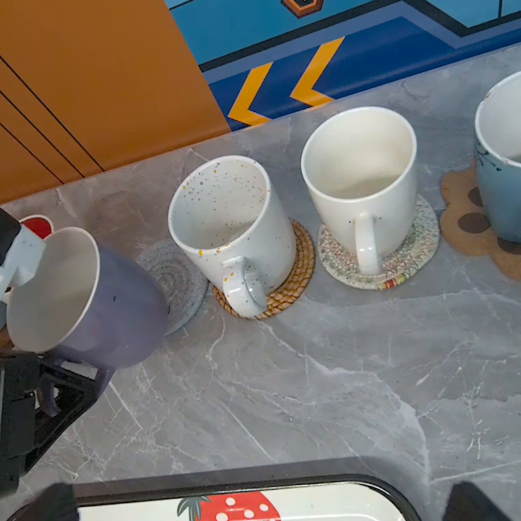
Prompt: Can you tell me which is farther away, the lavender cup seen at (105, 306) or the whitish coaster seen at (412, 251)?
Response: The whitish coaster

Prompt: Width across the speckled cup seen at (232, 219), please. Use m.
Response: About 0.080 meters

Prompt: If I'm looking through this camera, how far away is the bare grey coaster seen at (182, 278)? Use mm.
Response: About 447 millimeters

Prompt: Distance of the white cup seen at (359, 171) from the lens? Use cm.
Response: About 36.1 centimeters

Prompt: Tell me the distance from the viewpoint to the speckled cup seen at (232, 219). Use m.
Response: About 0.423 meters

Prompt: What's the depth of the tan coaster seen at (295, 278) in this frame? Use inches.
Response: About 15.7 inches

